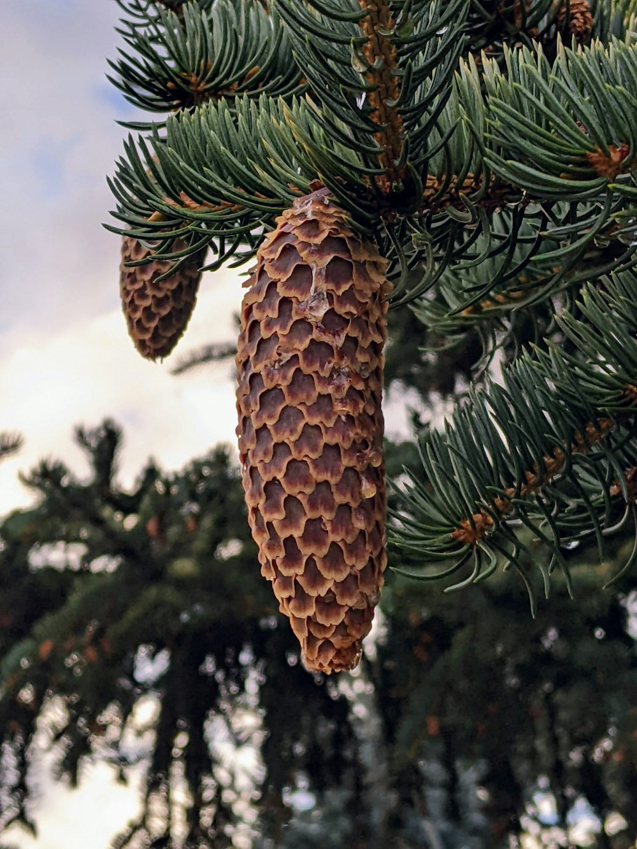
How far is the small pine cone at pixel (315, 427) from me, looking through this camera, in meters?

0.35 meters

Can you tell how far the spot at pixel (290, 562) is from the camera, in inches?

14 inches

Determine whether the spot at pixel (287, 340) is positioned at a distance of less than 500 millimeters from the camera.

yes

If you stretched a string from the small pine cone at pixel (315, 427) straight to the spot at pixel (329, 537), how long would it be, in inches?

1 inch

